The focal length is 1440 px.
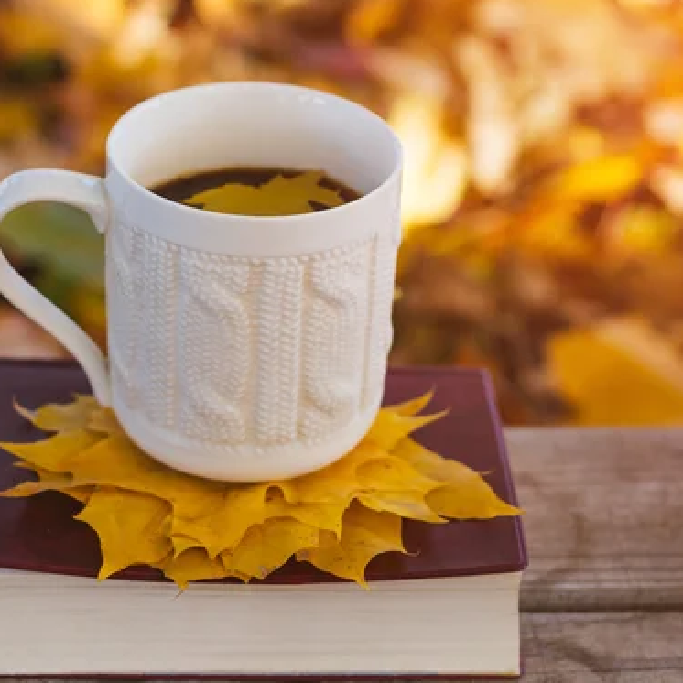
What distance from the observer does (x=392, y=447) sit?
0.68m

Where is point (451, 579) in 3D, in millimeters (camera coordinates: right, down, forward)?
(47, 101, 615)

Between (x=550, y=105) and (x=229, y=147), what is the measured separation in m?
0.73

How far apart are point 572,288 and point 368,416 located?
29.7 inches

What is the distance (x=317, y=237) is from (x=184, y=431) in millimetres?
108

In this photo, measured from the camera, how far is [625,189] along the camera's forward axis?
1.43 m

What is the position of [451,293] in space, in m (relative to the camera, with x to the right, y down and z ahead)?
(0.10, -0.04, 1.27)

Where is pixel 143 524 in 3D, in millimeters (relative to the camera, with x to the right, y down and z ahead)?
(-84, 77, 613)

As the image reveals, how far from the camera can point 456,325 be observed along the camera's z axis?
128 cm

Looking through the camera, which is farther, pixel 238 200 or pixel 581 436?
pixel 581 436

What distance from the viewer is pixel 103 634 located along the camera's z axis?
0.62 metres

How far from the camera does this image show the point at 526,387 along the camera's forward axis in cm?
126

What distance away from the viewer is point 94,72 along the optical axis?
141 cm

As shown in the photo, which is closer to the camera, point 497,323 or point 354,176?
point 354,176

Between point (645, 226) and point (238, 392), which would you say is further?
point (645, 226)

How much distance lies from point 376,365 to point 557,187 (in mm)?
791

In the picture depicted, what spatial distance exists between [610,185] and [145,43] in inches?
19.4

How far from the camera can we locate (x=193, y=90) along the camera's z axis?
65 cm

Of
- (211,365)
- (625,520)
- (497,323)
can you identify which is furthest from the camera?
(497,323)

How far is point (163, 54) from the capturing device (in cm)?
146

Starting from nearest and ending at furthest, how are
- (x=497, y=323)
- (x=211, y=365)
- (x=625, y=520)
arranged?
(x=211, y=365) → (x=625, y=520) → (x=497, y=323)

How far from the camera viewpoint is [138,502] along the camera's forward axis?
2.04ft

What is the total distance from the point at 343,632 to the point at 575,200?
86 centimetres
